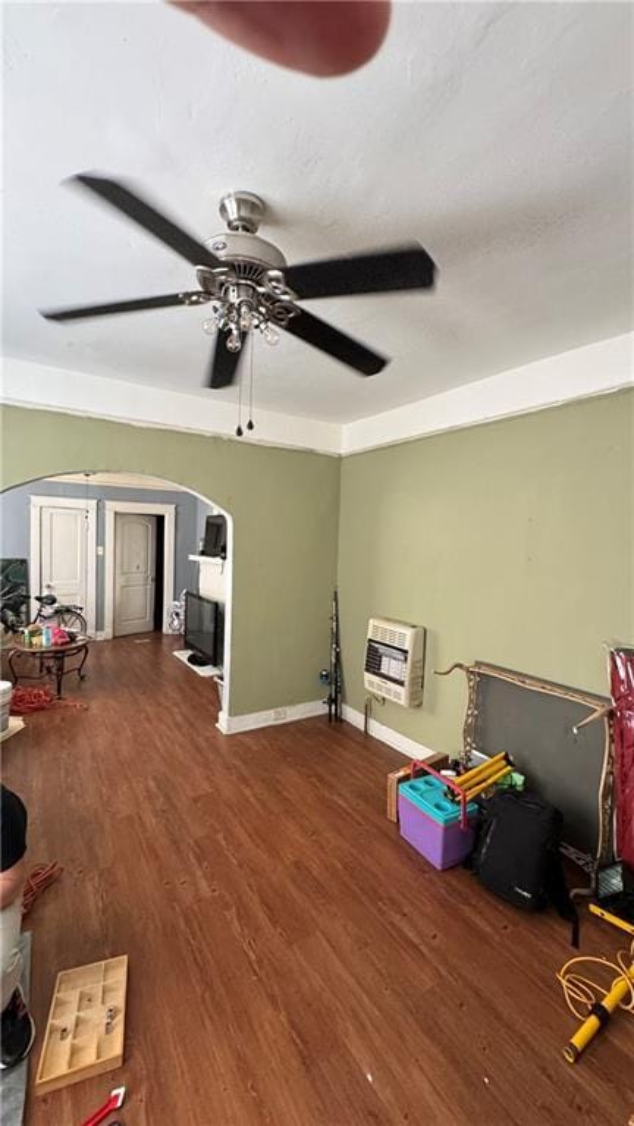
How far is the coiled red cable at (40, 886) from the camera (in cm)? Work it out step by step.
Edges: (60, 868), (23, 915)
Real size ≈ 28.7 cm
Size in the image = √((60 − 23)² + (915 − 868)²) = 60 px
Focal length ≈ 450 px
Distance = focal length × real size / size in the image = 450 × 28.7 / 60 = 215.2 cm
